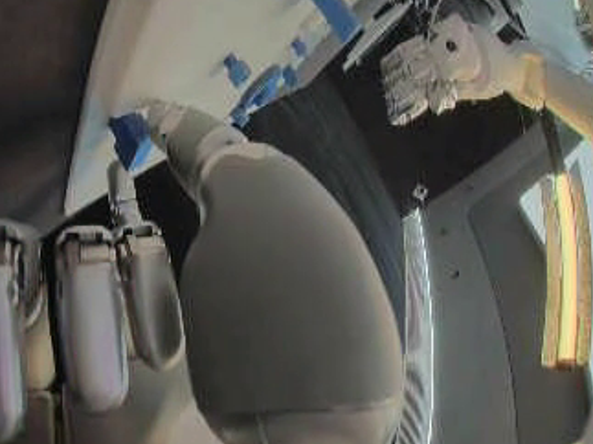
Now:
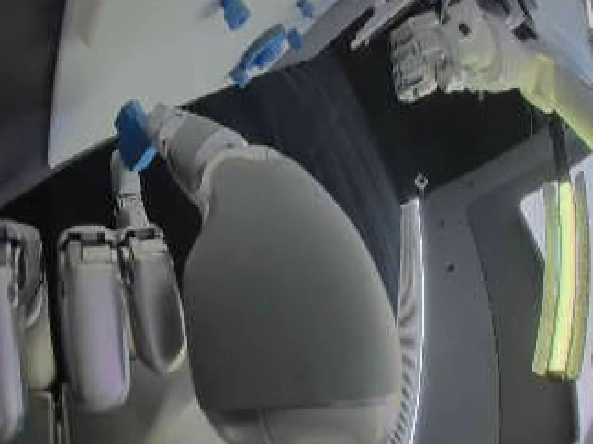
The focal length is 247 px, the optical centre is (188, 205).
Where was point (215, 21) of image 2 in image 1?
[220, 78]
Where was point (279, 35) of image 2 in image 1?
[276, 73]
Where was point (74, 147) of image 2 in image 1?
[92, 192]
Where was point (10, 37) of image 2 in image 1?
[42, 101]
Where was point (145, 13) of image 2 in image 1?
[162, 78]
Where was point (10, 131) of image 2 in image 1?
[35, 181]
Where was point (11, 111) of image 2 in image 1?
[38, 163]
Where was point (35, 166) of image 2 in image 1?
[54, 210]
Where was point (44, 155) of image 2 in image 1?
[63, 200]
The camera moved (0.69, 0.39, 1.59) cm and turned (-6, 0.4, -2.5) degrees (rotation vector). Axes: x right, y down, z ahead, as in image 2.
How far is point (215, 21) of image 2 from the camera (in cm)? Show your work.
In image 1: (220, 78)
Lens distortion: too large to triangulate
Depth by eye ~ 13.6 cm
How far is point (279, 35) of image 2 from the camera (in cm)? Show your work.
In image 1: (276, 73)
Lens distortion: too large to triangulate
Depth by eye ~ 24.1 cm
